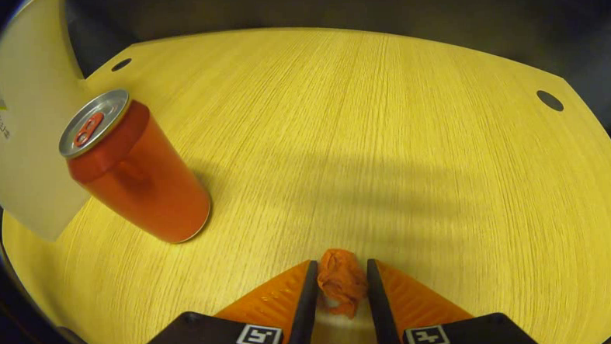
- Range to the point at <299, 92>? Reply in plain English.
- The point at <299, 92> is at a depth of 0.271 m.
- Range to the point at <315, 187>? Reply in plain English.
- The point at <315, 187> is at a depth of 0.195 m.
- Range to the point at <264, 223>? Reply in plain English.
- The point at <264, 223> is at a depth of 0.181 m.
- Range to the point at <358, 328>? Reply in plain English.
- The point at <358, 328> is at a depth of 0.127 m.
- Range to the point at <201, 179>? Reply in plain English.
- The point at <201, 179> is at a depth of 0.209 m.
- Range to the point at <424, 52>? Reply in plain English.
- The point at <424, 52> is at a depth of 0.318 m.
